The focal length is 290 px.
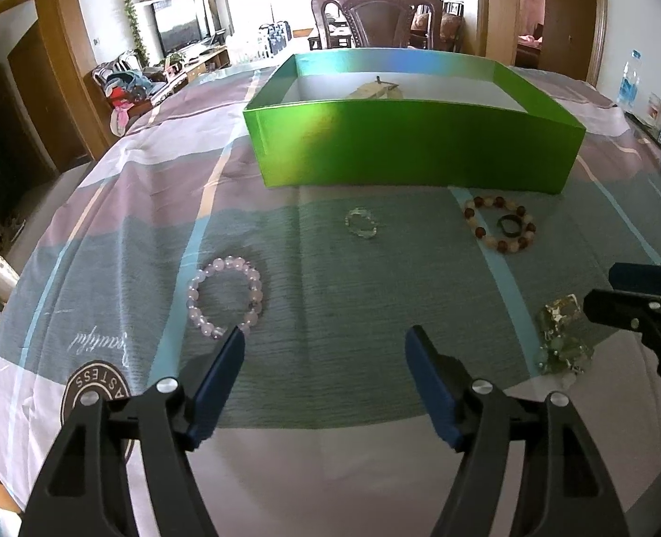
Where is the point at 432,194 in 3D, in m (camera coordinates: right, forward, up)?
(0.080, 0.211, 0.058)

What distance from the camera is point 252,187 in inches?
9.12

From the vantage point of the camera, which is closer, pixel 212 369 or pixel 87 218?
pixel 212 369

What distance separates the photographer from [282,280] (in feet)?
0.57

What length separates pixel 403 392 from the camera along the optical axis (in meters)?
0.13

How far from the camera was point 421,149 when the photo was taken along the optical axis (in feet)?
0.62

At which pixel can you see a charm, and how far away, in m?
[559,336], 0.130 m

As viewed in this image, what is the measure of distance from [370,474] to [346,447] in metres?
0.02

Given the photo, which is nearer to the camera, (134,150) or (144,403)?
(144,403)

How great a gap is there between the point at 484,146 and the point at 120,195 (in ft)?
1.17

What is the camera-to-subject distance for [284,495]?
0.331ft

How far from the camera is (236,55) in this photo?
3.61 metres

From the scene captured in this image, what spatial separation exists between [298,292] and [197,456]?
0.363 ft

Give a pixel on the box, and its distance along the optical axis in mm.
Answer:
(417, 145), 187 mm

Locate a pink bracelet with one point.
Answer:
(226,297)

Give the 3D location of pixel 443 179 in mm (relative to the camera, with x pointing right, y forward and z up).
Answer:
(91, 209, 70)

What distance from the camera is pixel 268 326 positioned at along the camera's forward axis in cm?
15.6

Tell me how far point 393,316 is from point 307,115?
5.50 inches

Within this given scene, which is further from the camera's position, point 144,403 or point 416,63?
point 416,63

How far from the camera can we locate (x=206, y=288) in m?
0.17
